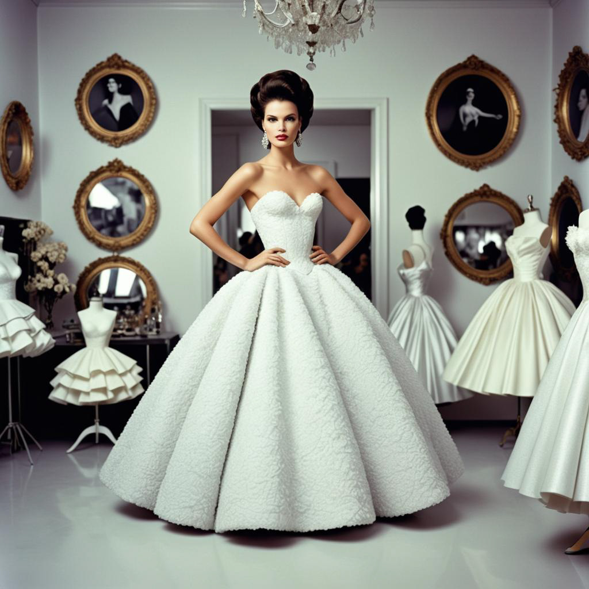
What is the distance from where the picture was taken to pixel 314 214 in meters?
4.28

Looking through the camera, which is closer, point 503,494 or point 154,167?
point 503,494

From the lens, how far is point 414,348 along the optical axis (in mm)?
6301

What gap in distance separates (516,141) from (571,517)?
3.86 metres

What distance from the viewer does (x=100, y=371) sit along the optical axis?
18.5ft

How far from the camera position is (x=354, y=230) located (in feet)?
14.9

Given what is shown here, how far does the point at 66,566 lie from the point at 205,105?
451 centimetres

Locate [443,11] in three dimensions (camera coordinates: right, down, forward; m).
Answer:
(1.37, -2.61, 6.81)

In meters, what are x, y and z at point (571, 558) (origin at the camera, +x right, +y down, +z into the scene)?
(1.29, 1.23, 3.45)

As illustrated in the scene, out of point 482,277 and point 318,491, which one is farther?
point 482,277

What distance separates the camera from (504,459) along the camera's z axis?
5480 mm

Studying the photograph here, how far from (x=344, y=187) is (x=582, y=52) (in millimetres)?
4092

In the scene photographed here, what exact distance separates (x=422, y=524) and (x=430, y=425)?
546 mm

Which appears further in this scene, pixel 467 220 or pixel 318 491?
pixel 467 220

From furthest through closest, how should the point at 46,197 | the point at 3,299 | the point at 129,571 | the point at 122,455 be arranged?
the point at 46,197 > the point at 3,299 > the point at 122,455 > the point at 129,571

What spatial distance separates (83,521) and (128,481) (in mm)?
371

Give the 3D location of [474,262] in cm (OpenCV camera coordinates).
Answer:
(167, -30, 689)

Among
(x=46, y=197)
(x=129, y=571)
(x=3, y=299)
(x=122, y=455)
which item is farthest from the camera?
(x=46, y=197)

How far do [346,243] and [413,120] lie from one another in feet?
9.07

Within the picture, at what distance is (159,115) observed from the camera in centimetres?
680

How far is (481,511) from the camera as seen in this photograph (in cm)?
419

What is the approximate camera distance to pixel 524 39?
682 cm

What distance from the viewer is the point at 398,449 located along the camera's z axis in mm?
3754
